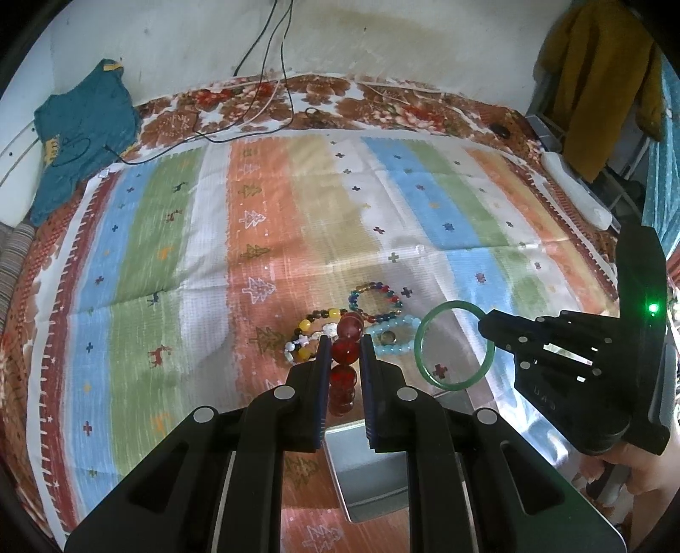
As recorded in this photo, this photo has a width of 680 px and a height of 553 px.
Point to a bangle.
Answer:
(455, 345)

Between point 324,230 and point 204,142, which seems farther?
point 204,142

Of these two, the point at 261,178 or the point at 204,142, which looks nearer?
the point at 261,178

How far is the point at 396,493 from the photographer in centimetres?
20.1

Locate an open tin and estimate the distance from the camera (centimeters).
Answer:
[370,468], 21.5 centimeters

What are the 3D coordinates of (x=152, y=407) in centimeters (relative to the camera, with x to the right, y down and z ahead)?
(-21.3, 14.1, 20.6)

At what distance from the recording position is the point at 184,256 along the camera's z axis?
32.4 cm

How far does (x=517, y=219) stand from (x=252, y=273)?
58.0 centimetres

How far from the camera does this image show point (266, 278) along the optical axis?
0.328 metres

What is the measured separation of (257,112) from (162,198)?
0.388 metres

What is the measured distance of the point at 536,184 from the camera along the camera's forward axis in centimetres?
67.4

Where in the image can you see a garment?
[81, 136]

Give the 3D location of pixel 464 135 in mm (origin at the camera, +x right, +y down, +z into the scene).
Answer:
(414, -499, 733)

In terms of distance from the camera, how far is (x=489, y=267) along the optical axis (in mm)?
398

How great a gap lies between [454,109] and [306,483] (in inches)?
44.07

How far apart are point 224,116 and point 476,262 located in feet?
2.353

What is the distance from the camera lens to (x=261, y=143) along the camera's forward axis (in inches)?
20.04

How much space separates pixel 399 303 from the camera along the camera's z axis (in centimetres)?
33.6

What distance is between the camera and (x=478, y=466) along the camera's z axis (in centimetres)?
4.8

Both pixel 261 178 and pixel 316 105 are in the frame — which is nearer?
pixel 261 178
